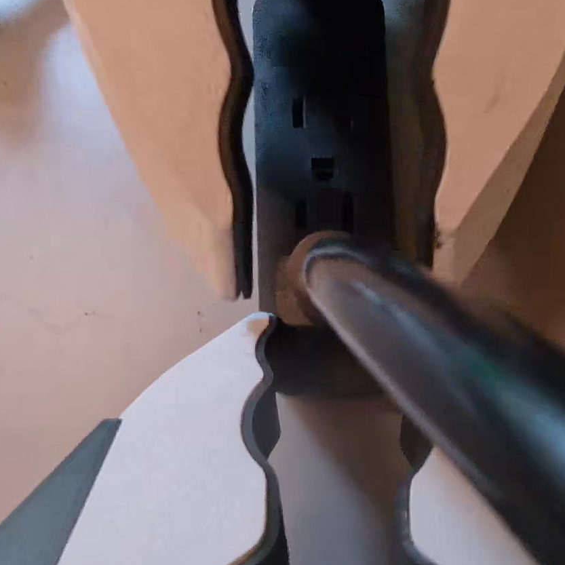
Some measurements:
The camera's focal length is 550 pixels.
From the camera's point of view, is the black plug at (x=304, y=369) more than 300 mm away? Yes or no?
No.
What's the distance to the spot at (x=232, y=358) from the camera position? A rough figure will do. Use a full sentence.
The z-distance from the camera to the spot at (x=232, y=358) is 111 mm.
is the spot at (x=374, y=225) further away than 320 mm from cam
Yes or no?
No.
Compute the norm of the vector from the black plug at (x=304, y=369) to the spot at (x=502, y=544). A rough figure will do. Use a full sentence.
A straight line from the black plug at (x=304, y=369) to the spot at (x=502, y=544) would be 83 mm long.
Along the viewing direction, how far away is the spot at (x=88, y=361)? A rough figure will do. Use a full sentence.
Along the camera's viewing axis, the spot at (x=88, y=361) is 175 mm out.
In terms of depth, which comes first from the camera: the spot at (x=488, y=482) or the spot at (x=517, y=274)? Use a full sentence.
From the camera's viewpoint, the closer of the spot at (x=488, y=482) and the spot at (x=517, y=274) is the spot at (x=488, y=482).
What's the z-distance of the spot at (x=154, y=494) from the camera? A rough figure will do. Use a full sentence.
The depth at the spot at (x=154, y=494) is 78 mm.
